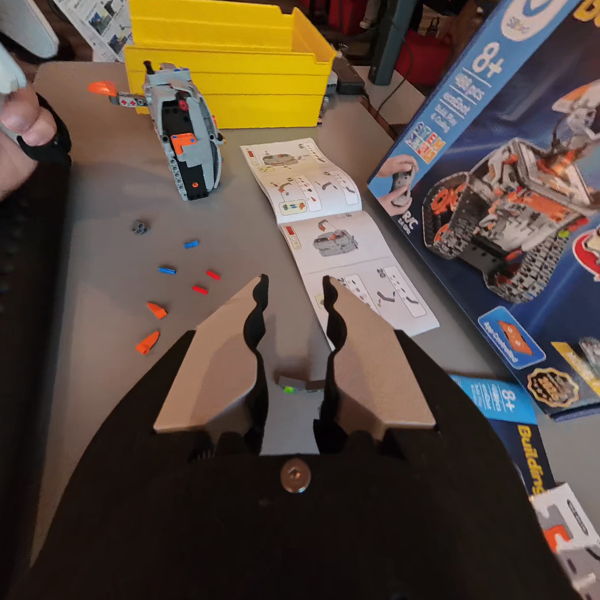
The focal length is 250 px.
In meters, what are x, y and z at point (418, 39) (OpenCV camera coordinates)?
(1.079, -2.378, 2.296)

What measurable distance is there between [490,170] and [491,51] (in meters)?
0.108

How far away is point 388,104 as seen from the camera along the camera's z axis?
0.540 meters

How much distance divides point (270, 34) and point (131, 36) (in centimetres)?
111.5

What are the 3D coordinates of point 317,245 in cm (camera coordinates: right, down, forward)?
(2.1, -6.5, 30.2)

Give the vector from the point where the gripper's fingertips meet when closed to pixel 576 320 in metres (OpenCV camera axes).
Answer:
(0.217, 0.029, 0.043)

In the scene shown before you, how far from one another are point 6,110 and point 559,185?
1.431ft

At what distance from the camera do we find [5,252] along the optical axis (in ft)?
0.768

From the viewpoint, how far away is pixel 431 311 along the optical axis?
0.282m

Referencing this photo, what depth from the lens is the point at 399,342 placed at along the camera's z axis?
0.088m

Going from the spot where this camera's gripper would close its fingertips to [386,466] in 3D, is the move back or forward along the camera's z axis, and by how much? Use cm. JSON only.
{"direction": "back", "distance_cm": 10.2}

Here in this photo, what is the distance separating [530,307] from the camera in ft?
0.716

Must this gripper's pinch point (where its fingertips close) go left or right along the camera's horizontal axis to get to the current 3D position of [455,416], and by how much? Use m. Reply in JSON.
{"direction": "right", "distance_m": 0.042}

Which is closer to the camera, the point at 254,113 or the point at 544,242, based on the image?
the point at 544,242

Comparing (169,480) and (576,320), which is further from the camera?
(576,320)

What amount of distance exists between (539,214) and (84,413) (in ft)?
1.318

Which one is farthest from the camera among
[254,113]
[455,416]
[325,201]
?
[254,113]

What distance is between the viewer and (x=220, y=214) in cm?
32.2

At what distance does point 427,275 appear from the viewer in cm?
30.9

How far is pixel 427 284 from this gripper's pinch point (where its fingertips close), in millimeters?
215

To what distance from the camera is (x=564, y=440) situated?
228mm

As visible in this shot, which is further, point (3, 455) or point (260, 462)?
point (3, 455)

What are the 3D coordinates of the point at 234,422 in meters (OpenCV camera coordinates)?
(-0.018, 0.033, 0.068)

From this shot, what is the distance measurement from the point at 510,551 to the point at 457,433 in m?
0.021

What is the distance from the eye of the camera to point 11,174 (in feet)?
0.749

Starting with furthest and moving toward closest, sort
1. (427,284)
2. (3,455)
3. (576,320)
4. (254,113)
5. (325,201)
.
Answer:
(254,113)
(325,201)
(427,284)
(576,320)
(3,455)

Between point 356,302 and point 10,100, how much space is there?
305 mm
